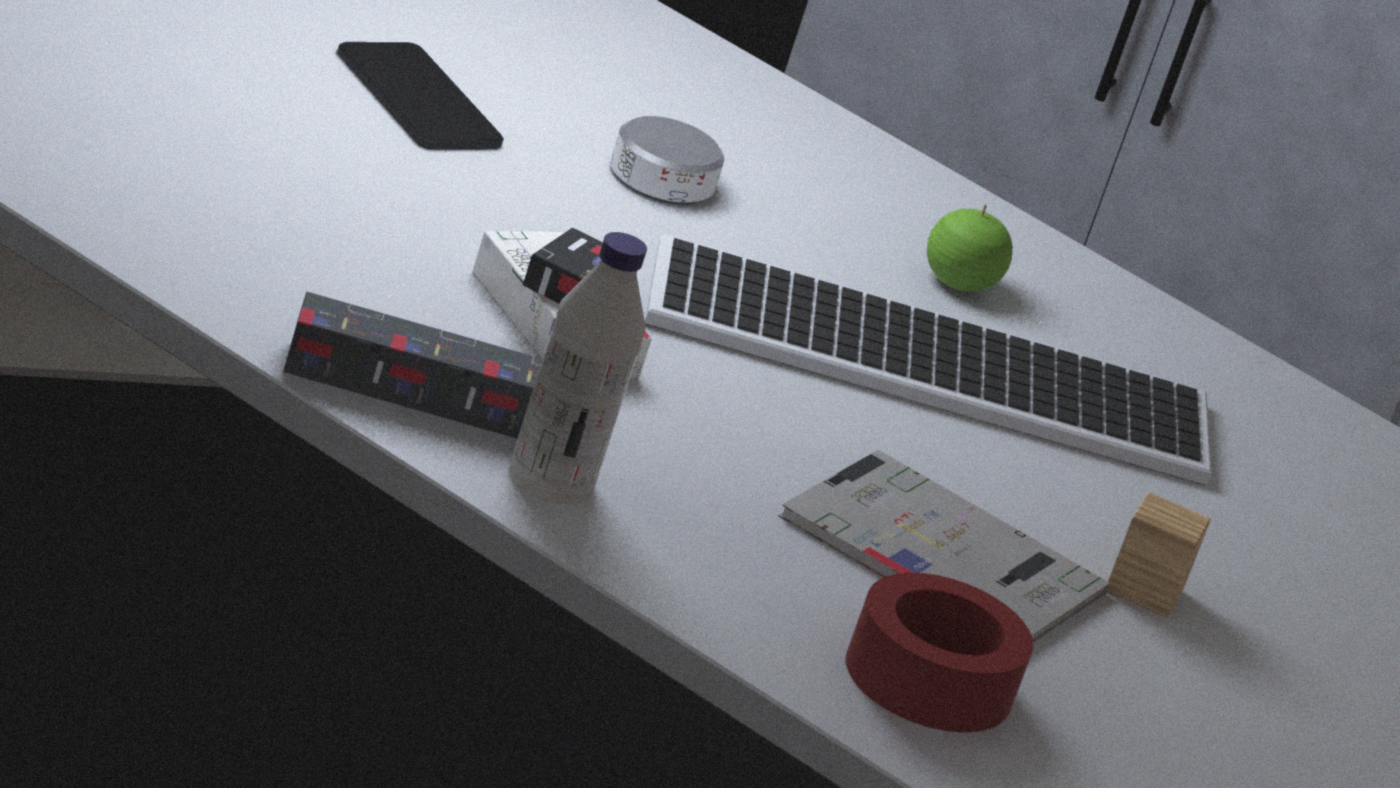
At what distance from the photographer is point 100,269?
11.019ft

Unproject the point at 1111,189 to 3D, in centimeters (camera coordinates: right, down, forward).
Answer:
(40.6, -20.2, 473.0)

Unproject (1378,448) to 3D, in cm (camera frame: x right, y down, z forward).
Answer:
(52.2, 4.2, 368.5)

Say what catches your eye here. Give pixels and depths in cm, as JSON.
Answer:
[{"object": "block", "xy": [1157, 554], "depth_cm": 334.2}, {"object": "box", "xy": [412, 365], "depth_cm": 329.4}]

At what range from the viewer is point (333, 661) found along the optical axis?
454.6 centimetres

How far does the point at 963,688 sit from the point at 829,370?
0.45 metres

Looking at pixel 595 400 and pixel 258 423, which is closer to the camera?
pixel 595 400

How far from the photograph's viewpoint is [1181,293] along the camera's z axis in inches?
186.60

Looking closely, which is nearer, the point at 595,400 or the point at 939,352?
the point at 595,400

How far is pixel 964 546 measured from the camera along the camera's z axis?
334.4cm

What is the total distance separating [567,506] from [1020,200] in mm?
1595

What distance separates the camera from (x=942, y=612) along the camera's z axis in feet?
10.53

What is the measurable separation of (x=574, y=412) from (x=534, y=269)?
0.763 ft

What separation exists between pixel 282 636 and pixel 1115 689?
1.47 metres

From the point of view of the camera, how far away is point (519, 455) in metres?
3.26

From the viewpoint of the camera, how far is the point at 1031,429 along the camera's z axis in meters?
3.53

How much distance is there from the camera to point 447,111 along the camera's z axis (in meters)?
3.71
